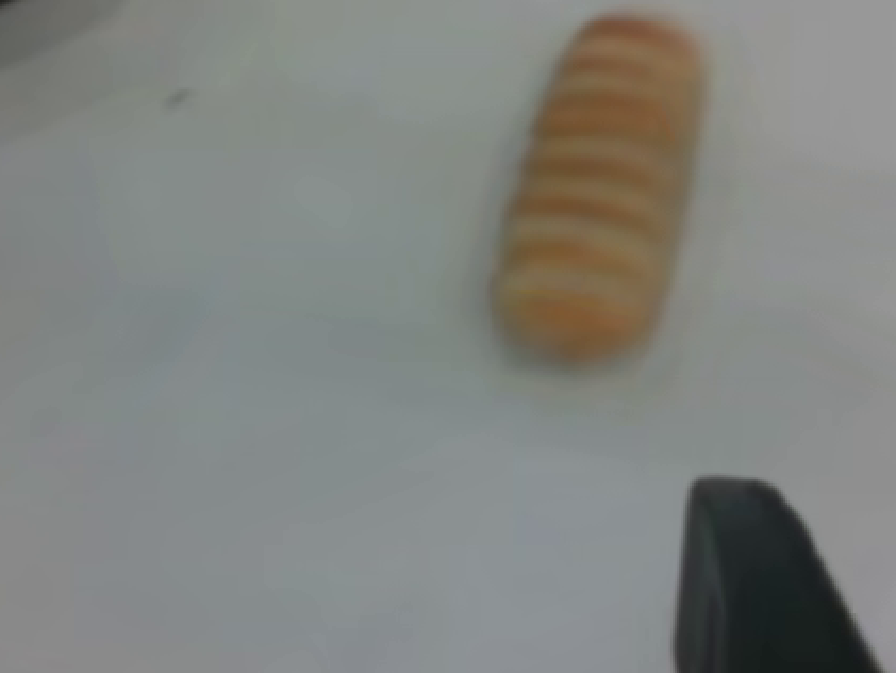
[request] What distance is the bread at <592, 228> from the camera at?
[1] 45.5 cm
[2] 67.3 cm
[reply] [1] 45.5 cm
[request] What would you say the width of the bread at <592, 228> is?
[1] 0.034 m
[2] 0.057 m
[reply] [2] 0.057 m
